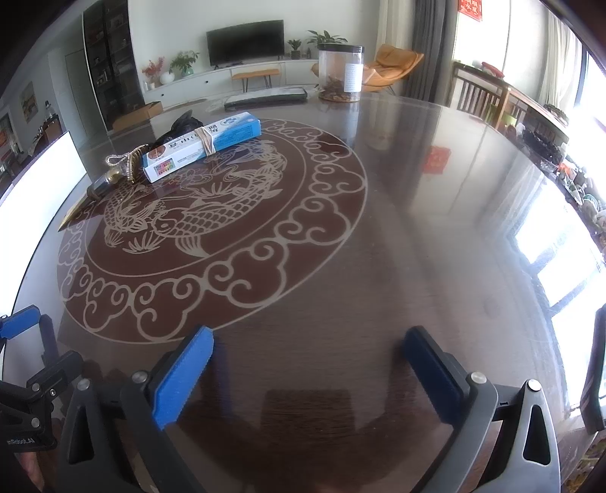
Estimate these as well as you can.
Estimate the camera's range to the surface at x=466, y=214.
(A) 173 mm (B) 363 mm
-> (A)
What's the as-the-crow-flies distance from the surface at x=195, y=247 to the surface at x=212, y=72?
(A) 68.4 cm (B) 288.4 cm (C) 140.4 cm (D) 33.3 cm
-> (B)
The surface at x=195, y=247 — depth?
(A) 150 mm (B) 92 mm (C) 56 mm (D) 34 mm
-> (A)
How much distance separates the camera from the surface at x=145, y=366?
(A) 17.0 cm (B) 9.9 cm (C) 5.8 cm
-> (B)
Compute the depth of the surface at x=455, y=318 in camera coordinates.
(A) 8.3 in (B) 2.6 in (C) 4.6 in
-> (C)
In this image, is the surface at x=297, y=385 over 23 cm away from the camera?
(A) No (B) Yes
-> (A)
